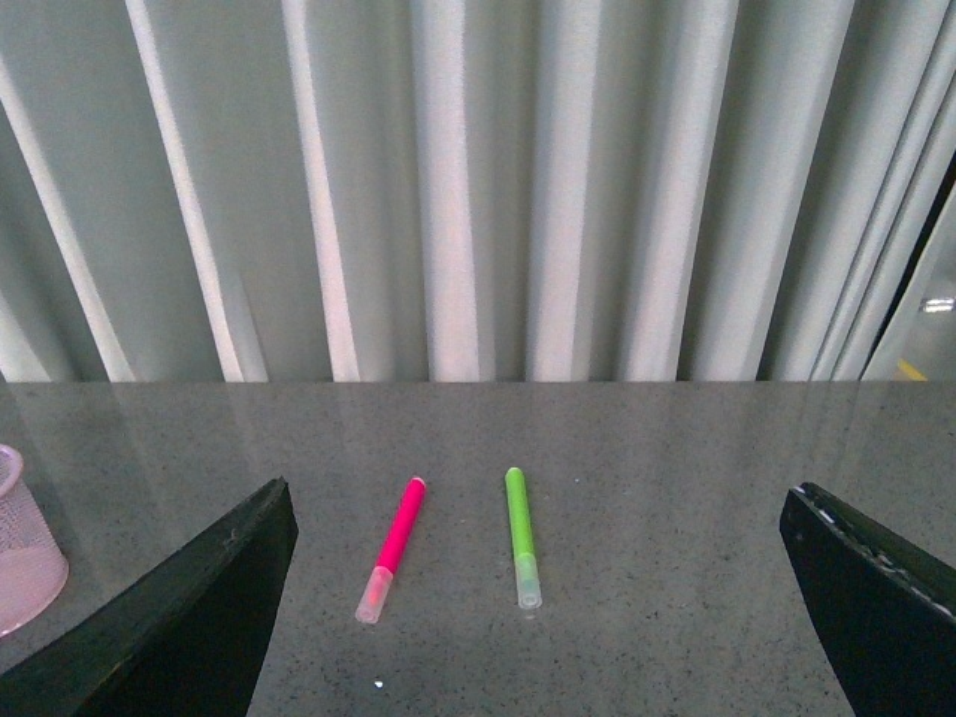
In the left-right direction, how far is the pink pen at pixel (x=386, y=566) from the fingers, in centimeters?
7.4cm left or so.

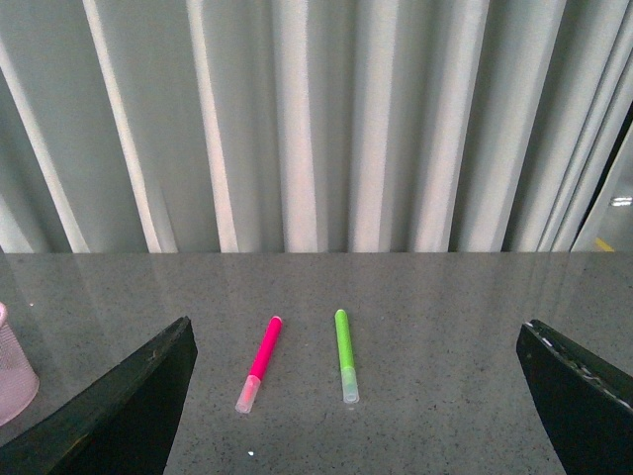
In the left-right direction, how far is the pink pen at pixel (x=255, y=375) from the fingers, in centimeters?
7.4cm left or so.

